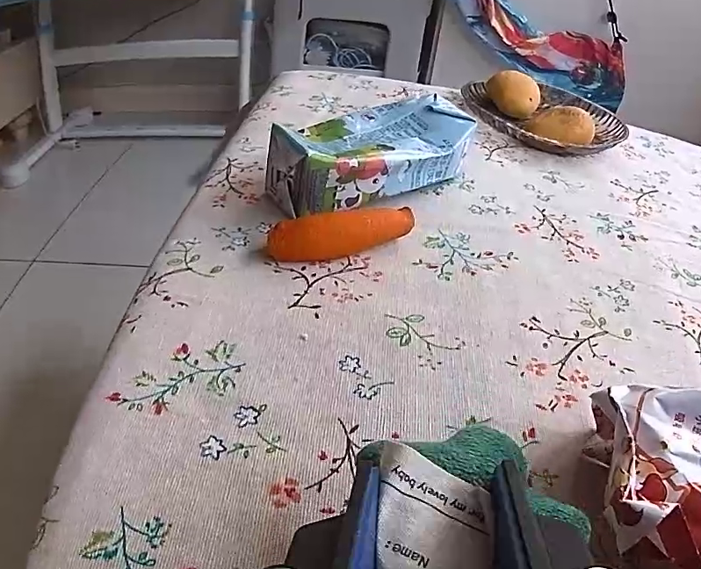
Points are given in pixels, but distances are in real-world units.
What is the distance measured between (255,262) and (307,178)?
0.05 meters

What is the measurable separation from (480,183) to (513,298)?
0.12 metres

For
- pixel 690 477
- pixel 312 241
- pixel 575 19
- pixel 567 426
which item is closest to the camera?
pixel 690 477

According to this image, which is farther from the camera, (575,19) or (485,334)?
(575,19)

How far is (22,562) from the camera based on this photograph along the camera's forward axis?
507 mm

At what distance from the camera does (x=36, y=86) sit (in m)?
1.33

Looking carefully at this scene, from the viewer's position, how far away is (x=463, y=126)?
320mm

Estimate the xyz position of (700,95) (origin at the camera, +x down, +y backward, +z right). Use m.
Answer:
(-0.545, -1.179, 0.914)

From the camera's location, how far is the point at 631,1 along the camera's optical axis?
1064mm

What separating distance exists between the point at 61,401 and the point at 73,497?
660 mm

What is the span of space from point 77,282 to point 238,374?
2.809 ft

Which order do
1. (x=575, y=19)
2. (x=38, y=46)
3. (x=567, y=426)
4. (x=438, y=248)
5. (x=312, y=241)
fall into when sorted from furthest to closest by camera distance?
(x=38, y=46)
(x=575, y=19)
(x=438, y=248)
(x=312, y=241)
(x=567, y=426)

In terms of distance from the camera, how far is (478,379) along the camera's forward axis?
0.684 feet

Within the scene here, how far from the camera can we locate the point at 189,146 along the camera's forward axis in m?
1.36

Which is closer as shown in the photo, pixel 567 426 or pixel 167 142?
pixel 567 426

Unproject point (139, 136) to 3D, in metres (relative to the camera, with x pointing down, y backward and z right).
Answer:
(-0.421, -1.409, -0.601)

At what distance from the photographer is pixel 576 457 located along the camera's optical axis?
17.9 centimetres

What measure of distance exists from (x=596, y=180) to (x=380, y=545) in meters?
0.36

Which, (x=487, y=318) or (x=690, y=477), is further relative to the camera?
(x=487, y=318)

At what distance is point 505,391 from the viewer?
0.671ft

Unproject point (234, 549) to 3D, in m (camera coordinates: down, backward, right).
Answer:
(0.076, -0.143, -0.036)

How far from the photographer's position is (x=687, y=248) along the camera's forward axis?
1.043 ft

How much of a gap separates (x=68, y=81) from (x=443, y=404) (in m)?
1.69
